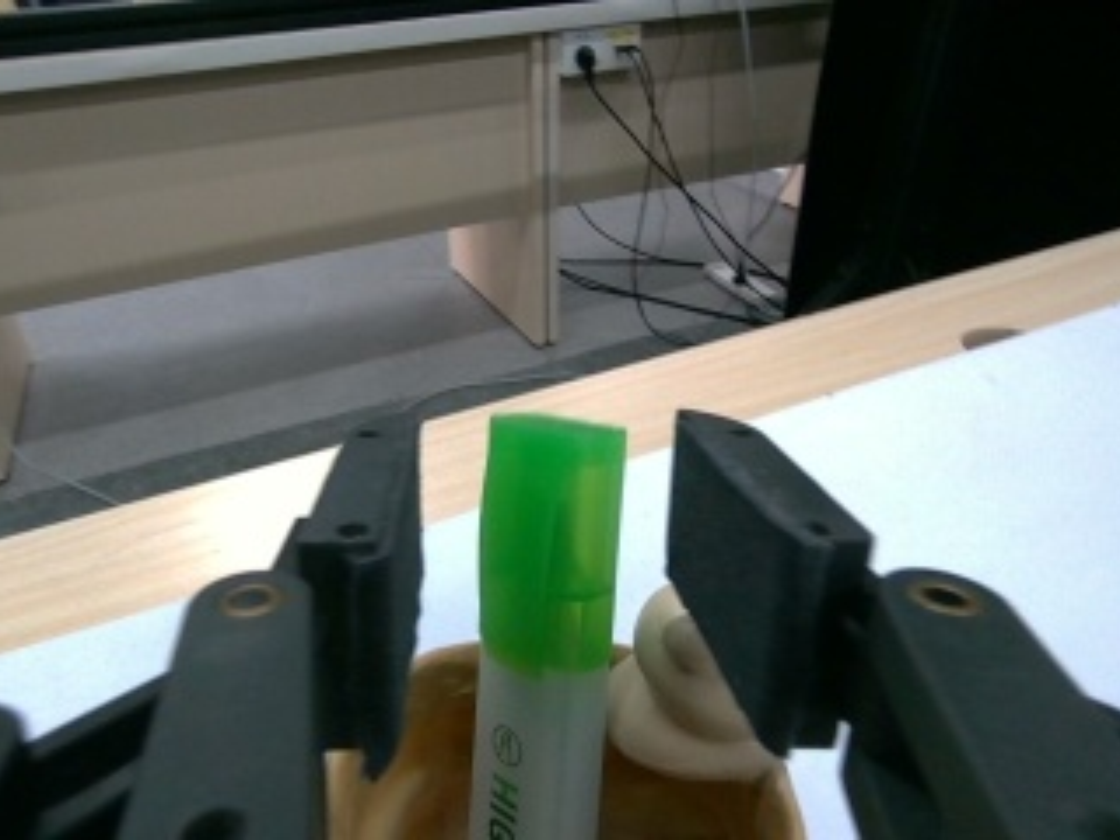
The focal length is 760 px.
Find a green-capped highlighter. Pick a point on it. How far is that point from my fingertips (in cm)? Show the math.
Where the fingertips would meet: at (555, 464), depth ~ 11.2 cm
Green-capped highlighter: at (554, 460), depth ~ 9.0 cm
Ahead = object depth - fingertip depth = 9.0 - 11.2 = -2.2 cm
Right of the fingertips ~ -0.2 cm
Down from the fingertips ~ -0.2 cm
Total distance = sqrt(ahead**2 + right**2 + down**2) = sqrt((-2.2)**2 + (-0.2)**2 + (-0.2)**2) = 2.2 cm
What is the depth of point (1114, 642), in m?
0.230
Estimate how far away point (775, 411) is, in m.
0.379
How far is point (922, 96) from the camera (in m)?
1.196
